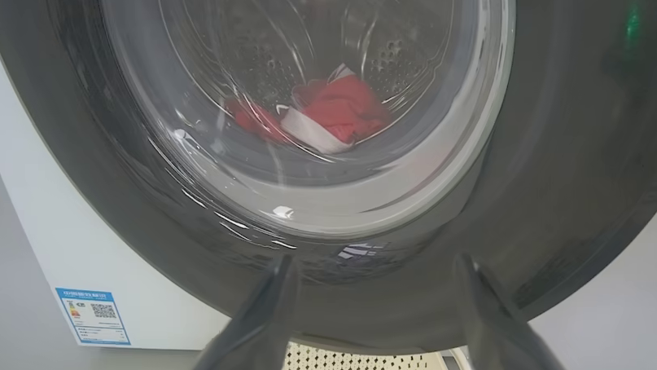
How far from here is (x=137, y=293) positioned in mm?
520

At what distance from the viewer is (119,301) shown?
20.81 inches

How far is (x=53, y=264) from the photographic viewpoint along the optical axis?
498 mm

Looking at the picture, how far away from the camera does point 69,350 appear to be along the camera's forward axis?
0.603 m

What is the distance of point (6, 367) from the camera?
22.67 inches

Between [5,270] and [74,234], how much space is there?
1.298ft

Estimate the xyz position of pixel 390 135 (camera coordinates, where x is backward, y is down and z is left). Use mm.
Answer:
(-450, -54, -70)

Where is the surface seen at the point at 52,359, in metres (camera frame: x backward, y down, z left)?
(-0.591, 0.257, 0.404)

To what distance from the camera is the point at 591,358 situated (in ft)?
2.067

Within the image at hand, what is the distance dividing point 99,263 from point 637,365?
34.27 inches

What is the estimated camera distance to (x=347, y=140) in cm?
47.2

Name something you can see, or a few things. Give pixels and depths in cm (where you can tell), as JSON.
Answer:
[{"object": "door glass", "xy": [312, 63]}, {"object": "clothes", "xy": [336, 115], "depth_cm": 47.9}]

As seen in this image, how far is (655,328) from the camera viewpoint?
2.292ft

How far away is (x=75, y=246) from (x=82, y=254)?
13mm
